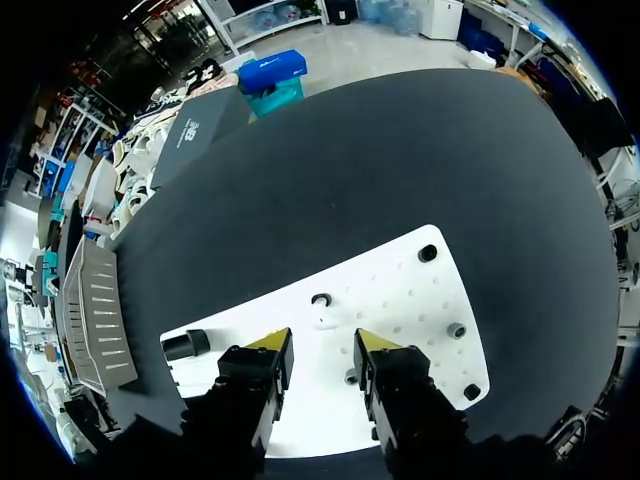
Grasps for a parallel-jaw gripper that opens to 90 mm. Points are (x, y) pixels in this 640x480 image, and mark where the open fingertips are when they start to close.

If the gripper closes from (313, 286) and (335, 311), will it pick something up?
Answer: Yes

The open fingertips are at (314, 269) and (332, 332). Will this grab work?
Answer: Yes

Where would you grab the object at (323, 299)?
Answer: [[307, 283], [337, 317]]

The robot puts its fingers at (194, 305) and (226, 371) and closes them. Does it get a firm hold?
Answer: Yes

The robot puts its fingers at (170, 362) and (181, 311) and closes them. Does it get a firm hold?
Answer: No

